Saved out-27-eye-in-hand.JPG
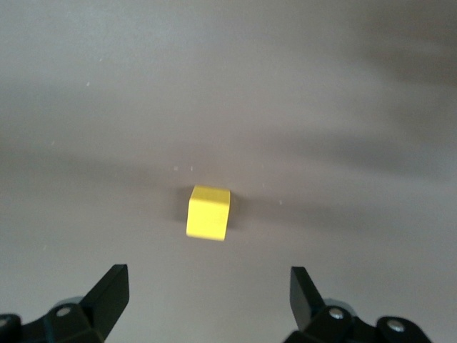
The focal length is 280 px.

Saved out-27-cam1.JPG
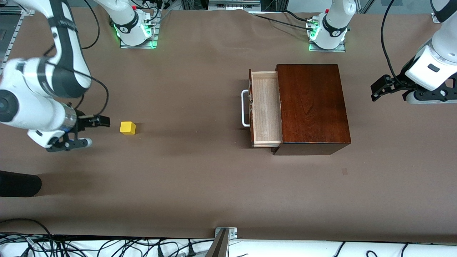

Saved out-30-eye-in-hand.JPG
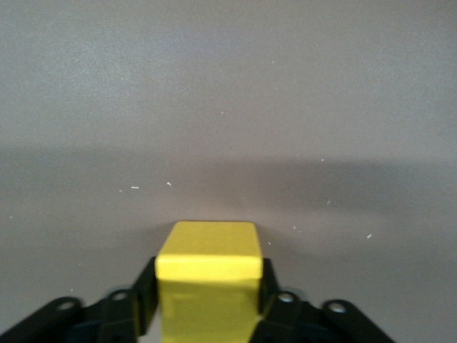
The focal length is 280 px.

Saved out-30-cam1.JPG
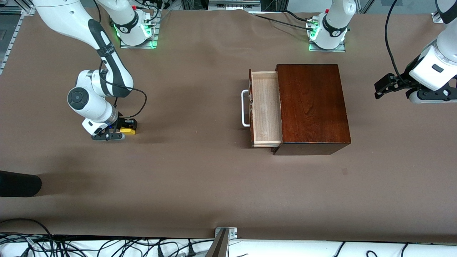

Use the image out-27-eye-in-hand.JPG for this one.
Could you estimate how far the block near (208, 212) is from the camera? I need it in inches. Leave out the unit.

13.5

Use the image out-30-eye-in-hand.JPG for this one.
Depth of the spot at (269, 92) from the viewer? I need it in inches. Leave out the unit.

6.4

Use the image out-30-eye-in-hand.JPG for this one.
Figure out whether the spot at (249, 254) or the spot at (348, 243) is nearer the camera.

spot at (249, 254)

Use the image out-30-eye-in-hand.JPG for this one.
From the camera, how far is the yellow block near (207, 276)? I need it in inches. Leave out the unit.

5.1

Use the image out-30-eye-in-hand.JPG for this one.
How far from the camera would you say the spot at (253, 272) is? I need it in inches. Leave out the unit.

5.1

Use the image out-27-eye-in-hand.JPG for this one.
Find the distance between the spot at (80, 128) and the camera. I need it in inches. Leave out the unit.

14.2

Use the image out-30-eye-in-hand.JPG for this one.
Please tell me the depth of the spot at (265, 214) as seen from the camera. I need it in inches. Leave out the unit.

7.0

